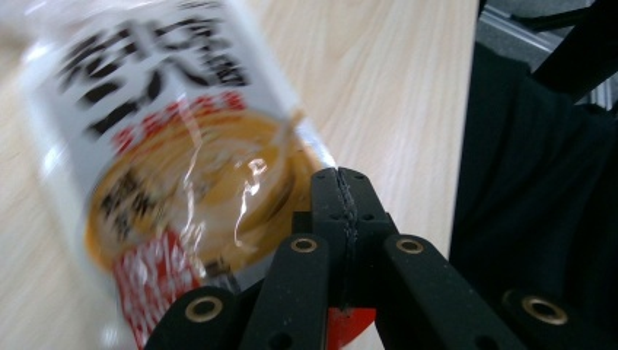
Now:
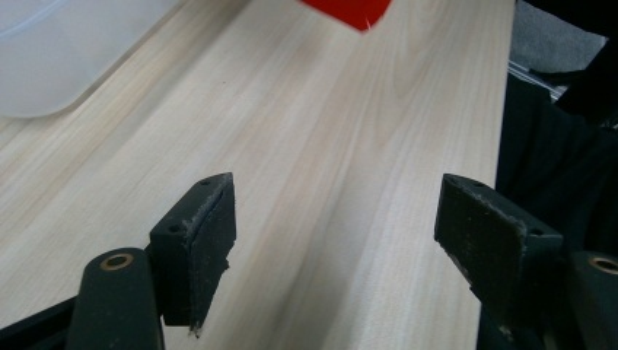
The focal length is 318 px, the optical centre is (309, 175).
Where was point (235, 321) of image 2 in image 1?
out of view
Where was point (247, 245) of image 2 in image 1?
out of view
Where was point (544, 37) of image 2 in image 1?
out of view
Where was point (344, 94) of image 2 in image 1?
hidden
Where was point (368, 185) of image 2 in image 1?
hidden
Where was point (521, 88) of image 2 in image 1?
[492, 65]
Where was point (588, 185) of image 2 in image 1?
[571, 193]
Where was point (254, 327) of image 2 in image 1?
out of view
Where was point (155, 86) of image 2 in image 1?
out of view
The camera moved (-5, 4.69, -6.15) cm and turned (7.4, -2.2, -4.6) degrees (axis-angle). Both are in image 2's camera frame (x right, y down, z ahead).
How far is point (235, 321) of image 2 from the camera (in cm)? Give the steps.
Match in image 1: out of view, so can't triangulate
Depth by eye ≈ 12.3 cm
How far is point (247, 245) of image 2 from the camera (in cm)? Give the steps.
Match in image 1: out of view, so can't triangulate
Depth by eye ≈ 13.7 cm
